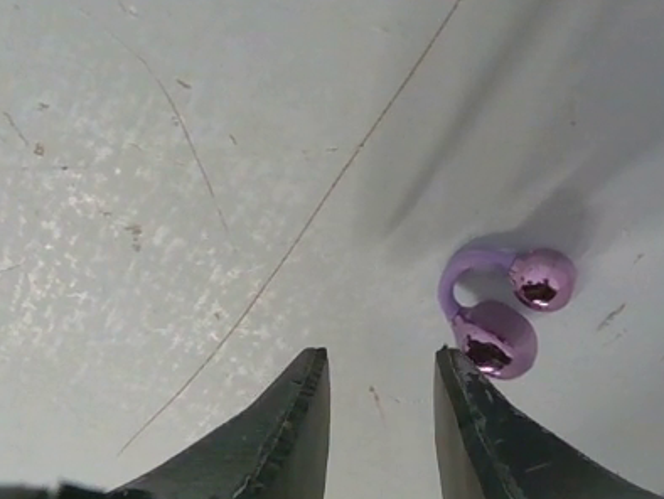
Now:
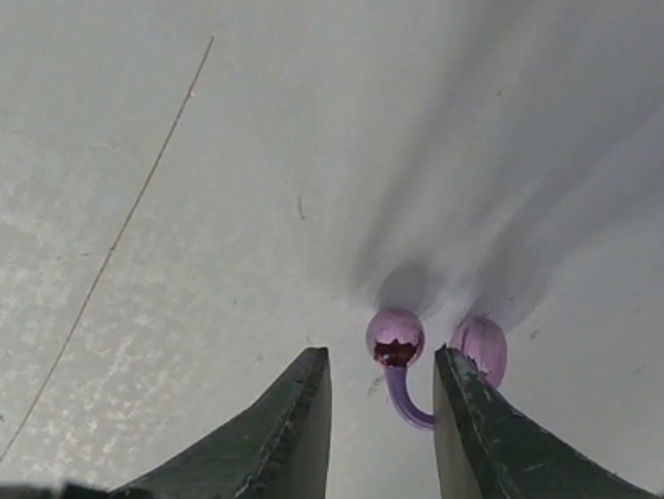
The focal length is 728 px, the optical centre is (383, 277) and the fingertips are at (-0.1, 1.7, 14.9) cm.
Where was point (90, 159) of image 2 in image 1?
[355, 43]
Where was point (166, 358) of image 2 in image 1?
[390, 270]
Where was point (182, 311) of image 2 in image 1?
[415, 221]
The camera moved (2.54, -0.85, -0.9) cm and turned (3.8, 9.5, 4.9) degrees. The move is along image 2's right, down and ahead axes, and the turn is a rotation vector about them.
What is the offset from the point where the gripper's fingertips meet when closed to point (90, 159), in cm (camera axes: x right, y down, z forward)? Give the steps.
In image 1: (355, 43)
Lens distortion: small
Without the rotation = (355, 43) rotated by (-3.8, -9.5, -4.9) degrees = (216, 99)
Shift in x = 216 − 90 = 126 px
Pixels from centre = 216 − 383 = -167 px
Depth = (focal length × move right − pixels from centre × move ahead) / shift = (728 × 2.54 − (-167) × (-0.9)) / 126 = (1849.12 − 150.3) / 126 = 1698.82 / 126 = 13.5 cm
Right of the camera = (x − centre x) × depth / focal length = (90 − 383) × 13.5 / 728 = -5.4 cm
Down from the camera = (y − centre y) × depth / focal length = (159 − 277) × 13.5 / 728 = -2.2 cm
Offset = (right, down, depth) − fingertips = (-5.4, -2.2, 13.5) − (-0.1, 1.7, 14.9) = (-5.3, -3.9, -1.4) cm
Between the fingers? no
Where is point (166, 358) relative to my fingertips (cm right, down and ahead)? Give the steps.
In image 1: (390, 270)
Lens distortion: small
Without the rotation = (390, 270) rotated by (-3.8, -9.5, -4.9) degrees = (270, 323)
Shift in x = 270 − 166 = 104 px
Pixels from centre = 270 − 383 = -113 px
Depth = (focal length × move right − pixels from centre × move ahead) / shift = (728 × 2.54 − (-113) × (-0.9)) / 104 = (1849.12 − 101.7) / 104 = 1747.42 / 104 = 16.8 cm
Right of the camera = (x − centre x) × depth / focal length = (166 − 383) × 16.8 / 728 = -5.0 cm
Down from the camera = (y − centre y) × depth / focal length = (358 − 277) × 16.8 / 728 = 1.9 cm
Offset = (right, down, depth) − fingertips = (-5.0, 1.9, 16.8) − (-0.1, 1.7, 14.9) = (-4.9, 0.2, 1.9) cm
Between the fingers? maybe
